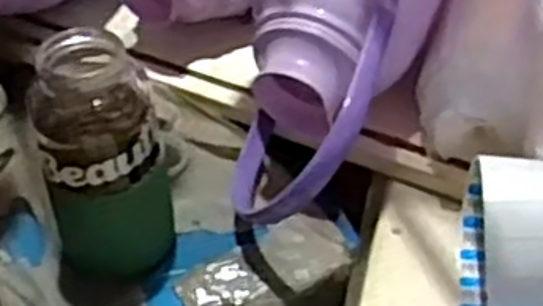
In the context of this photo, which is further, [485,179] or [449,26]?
[449,26]

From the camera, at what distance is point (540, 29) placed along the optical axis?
85.1 cm

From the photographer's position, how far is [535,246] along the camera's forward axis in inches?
26.28

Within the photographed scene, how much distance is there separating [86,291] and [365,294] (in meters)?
0.214

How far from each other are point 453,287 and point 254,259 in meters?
0.159

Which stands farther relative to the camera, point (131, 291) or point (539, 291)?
point (131, 291)

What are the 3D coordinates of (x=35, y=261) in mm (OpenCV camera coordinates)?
(-181, 83, 788)

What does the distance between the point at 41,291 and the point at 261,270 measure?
0.534ft

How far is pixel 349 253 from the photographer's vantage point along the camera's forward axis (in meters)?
0.784

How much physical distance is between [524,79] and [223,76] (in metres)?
0.290

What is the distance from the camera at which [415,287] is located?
0.735 metres

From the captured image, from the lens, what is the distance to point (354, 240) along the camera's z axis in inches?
31.21

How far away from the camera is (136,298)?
2.472ft

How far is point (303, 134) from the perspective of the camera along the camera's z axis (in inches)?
31.12

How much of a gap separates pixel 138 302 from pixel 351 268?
162mm

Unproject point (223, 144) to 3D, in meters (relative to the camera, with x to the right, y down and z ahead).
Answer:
(-0.042, -0.008, 0.879)

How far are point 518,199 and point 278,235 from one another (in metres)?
0.223

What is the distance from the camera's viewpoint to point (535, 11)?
2.812ft

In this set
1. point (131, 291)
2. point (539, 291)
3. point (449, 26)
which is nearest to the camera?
point (539, 291)

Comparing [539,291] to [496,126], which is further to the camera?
[496,126]

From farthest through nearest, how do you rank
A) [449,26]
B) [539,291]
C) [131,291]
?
[449,26] → [131,291] → [539,291]

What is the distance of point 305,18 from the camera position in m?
0.767

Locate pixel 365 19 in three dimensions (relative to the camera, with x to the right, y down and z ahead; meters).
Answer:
(0.073, -0.104, 0.744)
